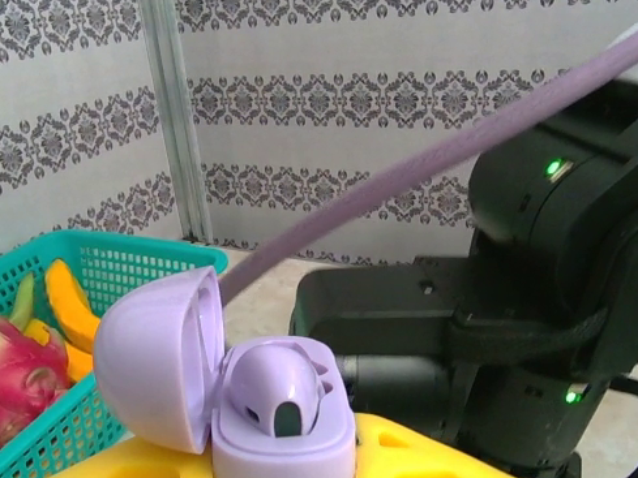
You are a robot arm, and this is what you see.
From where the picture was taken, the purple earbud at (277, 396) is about 6.6 cm away.
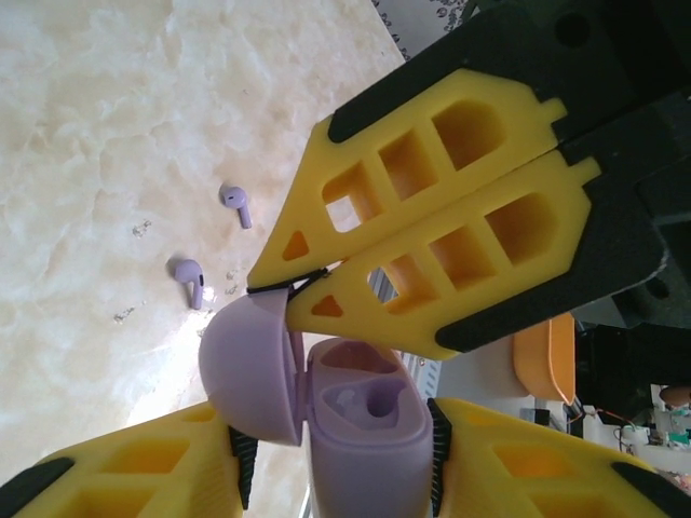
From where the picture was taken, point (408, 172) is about 8.4 cm away.
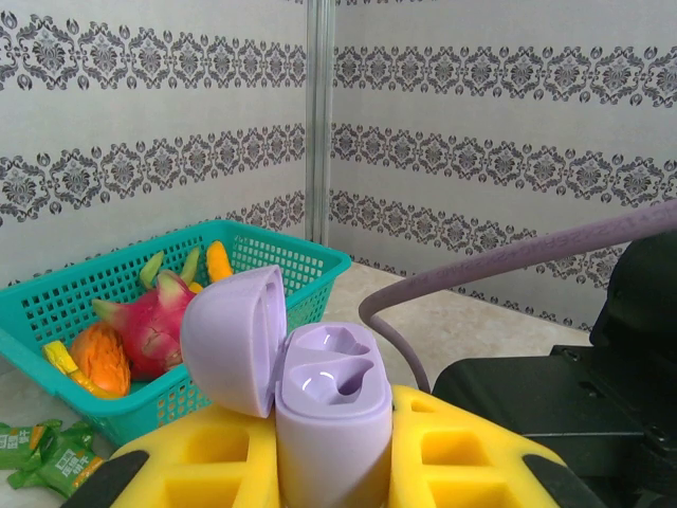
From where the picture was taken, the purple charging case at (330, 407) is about 6.6 cm away.
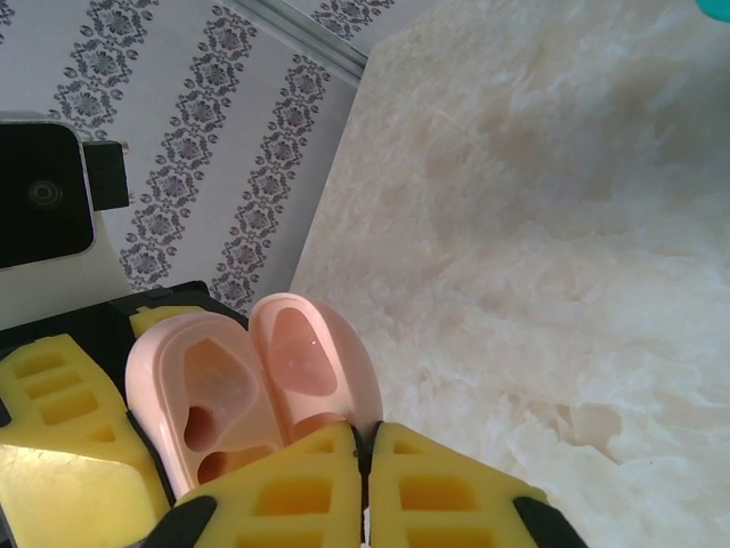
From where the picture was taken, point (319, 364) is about 9.3 cm away.
